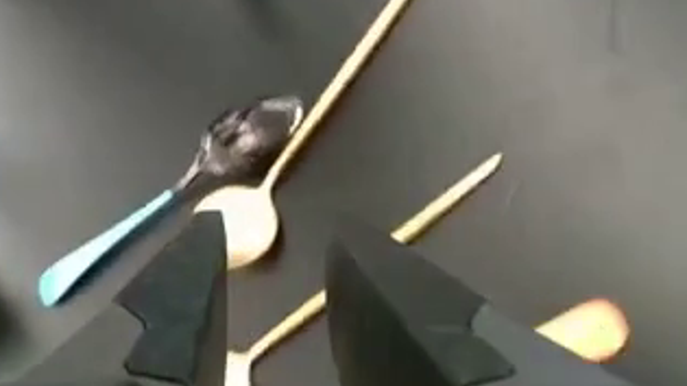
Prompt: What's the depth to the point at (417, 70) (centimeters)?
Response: Around 31.5 centimeters.

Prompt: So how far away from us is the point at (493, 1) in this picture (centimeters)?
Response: Its depth is about 31.0 centimeters.

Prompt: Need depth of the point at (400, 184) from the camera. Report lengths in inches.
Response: I'd estimate 12.1 inches.

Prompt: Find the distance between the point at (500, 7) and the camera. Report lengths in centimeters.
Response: 30.8 centimeters.

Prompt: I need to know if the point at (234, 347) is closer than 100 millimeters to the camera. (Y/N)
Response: N

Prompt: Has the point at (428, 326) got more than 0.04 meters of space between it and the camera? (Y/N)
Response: Y

